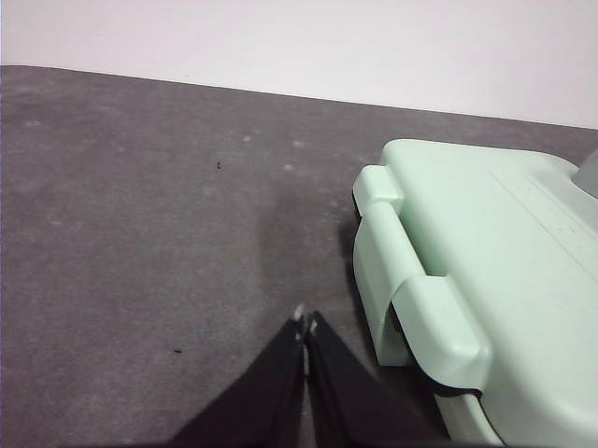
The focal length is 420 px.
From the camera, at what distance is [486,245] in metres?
0.230

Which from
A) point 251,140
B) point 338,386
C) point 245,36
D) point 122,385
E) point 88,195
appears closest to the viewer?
point 338,386

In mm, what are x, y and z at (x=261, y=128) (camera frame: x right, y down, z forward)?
(-59, -127, 560)

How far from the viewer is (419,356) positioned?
19.2 cm

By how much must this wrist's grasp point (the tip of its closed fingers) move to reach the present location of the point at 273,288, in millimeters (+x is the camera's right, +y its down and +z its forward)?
(-25, 17, 184)

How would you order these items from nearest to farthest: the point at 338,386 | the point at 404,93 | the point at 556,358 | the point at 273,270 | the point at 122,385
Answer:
the point at 338,386, the point at 556,358, the point at 122,385, the point at 273,270, the point at 404,93

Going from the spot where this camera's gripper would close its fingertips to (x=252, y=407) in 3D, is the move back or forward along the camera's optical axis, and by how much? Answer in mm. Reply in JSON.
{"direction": "back", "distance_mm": 48}

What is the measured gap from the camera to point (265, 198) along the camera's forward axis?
0.411 metres

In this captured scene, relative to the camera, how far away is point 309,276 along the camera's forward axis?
323 millimetres

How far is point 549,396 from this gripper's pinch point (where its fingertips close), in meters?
0.101

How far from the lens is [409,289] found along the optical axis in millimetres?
211

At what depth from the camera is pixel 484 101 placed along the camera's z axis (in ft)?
2.404

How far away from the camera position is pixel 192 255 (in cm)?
32.5

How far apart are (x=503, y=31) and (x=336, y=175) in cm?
41.6

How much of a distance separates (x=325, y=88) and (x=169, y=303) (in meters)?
0.513

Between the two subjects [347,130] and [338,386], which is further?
[347,130]

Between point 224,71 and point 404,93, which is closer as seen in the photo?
point 224,71

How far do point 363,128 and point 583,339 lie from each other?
475mm

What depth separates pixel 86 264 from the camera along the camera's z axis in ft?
0.988

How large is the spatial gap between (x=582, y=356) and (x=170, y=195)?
332 mm

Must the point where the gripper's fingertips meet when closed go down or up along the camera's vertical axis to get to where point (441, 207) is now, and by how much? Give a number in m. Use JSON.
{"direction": "up", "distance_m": 0.040}

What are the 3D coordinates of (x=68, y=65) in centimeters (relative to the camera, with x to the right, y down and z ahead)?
(-35.7, -23.9, 64.1)

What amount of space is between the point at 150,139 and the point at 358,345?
0.344m

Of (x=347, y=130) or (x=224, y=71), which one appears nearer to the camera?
(x=347, y=130)

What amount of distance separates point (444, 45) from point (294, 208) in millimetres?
443

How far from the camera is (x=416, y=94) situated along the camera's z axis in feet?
2.347

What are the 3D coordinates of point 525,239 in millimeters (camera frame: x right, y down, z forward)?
(122, 8, 238)
